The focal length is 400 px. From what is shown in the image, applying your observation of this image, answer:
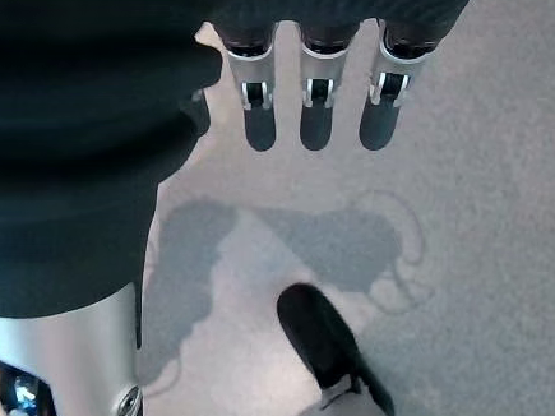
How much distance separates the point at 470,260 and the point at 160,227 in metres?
0.42

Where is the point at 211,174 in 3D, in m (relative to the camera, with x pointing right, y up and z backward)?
(-0.096, 0.049, -0.588)

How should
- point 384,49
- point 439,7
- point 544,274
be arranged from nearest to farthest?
point 439,7
point 384,49
point 544,274

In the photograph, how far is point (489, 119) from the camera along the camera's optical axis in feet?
1.67

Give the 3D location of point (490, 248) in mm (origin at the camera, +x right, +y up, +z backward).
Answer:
(253, -48, -484)

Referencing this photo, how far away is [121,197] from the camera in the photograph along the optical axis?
0.233 feet

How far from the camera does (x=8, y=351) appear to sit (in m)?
0.09

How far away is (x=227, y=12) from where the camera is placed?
0.252 feet

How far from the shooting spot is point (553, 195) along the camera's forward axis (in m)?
0.48

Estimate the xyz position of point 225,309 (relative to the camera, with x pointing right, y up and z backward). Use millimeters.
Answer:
(-73, -141, -551)

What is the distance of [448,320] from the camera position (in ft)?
1.57

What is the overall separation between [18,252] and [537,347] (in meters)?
0.53

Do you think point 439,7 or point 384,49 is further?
point 384,49

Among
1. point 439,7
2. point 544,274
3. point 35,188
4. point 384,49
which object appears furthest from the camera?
point 544,274

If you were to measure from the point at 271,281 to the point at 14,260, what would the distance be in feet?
1.57

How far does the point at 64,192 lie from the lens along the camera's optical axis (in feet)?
0.21

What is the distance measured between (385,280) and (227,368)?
0.24 m

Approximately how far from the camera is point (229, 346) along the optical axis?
542mm

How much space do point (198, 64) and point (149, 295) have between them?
1.841ft

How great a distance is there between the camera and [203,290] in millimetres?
563

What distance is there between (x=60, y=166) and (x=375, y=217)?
48.5 centimetres

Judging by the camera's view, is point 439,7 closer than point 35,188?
No

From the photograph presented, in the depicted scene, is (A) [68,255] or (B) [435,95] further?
(B) [435,95]
